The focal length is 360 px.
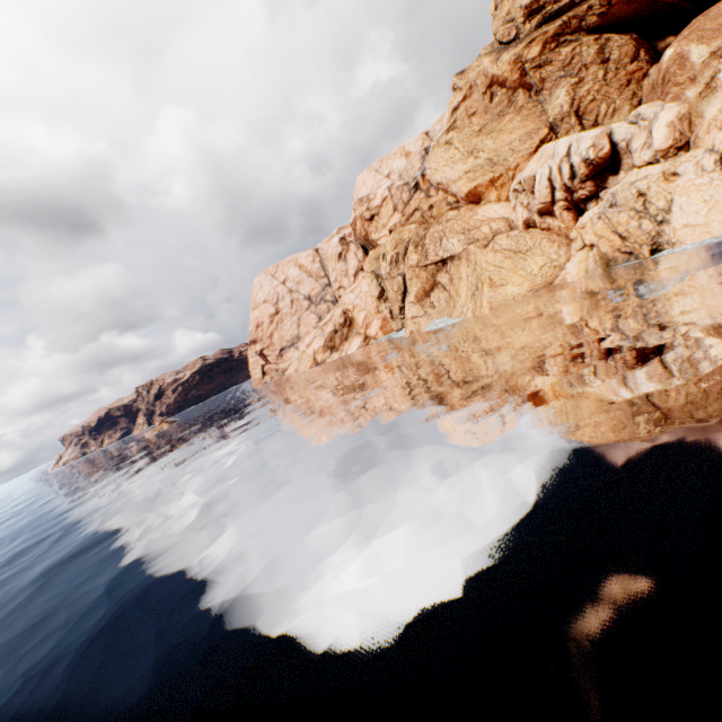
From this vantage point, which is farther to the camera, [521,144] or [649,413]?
[521,144]

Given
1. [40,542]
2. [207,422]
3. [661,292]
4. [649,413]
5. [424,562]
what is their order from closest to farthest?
[424,562] < [649,413] < [661,292] < [40,542] < [207,422]

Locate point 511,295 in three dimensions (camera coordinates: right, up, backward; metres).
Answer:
(16.57, 7.26, -39.72)

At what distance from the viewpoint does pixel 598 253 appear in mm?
33250

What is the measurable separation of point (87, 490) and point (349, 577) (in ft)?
171

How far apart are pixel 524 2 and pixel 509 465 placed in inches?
1850

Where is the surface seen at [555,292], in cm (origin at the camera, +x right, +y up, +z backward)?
(1802, 632, -3344)

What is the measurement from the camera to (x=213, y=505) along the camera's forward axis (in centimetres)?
1925

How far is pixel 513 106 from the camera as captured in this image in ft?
141

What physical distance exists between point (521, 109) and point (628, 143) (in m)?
14.1

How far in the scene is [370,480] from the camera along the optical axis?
14.1 meters

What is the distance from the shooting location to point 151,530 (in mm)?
19969

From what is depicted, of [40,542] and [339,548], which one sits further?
[40,542]

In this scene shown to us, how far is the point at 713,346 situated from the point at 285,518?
646 inches

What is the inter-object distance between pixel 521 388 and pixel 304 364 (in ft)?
194

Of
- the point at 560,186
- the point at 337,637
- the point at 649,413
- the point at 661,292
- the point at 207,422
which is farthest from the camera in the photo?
the point at 207,422

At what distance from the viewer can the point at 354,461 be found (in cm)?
1652

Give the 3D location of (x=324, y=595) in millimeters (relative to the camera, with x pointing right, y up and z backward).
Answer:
(-928, -5927, -9141)

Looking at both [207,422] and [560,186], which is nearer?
[560,186]

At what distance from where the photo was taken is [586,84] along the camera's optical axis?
36.7 metres

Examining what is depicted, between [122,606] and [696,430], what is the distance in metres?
19.0

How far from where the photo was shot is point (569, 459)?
9891mm

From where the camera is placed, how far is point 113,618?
12.7 m
